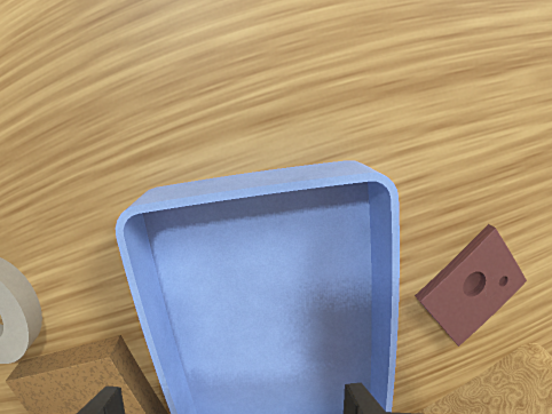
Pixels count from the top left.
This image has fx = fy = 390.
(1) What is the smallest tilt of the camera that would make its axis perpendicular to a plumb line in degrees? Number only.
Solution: 75
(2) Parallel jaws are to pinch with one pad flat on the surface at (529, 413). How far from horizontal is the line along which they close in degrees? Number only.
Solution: 0
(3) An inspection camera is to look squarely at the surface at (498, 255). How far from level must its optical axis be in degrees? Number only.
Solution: 90
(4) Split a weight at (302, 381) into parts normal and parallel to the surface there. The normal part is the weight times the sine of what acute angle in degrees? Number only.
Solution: 90
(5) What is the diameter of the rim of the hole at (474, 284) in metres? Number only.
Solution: 0.016
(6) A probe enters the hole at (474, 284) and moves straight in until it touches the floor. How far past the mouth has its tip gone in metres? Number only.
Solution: 0.006
